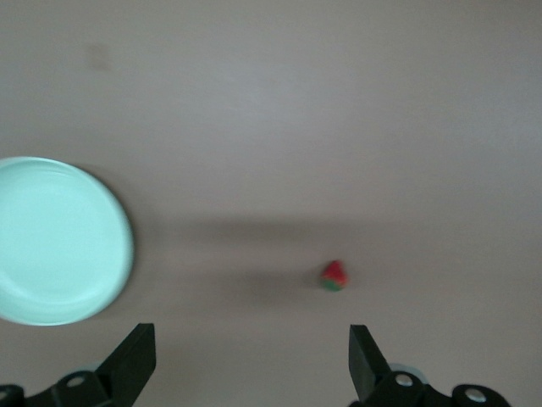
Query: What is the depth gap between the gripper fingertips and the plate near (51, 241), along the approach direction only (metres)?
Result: Approx. 0.232 metres.
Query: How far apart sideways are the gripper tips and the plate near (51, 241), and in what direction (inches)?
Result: Around 10.3 inches to the left.
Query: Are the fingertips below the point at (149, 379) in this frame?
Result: No.
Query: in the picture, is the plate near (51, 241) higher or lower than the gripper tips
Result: In the picture, the plate near (51, 241) appears higher than the gripper tips.
